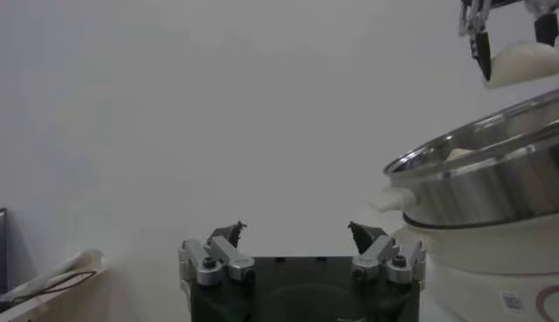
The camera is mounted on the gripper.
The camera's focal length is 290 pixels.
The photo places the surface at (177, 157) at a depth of 664 mm.
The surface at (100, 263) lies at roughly 669 mm from the camera.
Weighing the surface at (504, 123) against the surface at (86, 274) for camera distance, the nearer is the surface at (504, 123).
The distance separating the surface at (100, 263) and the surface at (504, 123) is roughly 862 mm.
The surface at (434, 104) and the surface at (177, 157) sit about 576 mm from each other.
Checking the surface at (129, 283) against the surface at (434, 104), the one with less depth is the surface at (434, 104).
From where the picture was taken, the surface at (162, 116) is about 659 mm away.
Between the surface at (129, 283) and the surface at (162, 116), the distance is 416 mm.
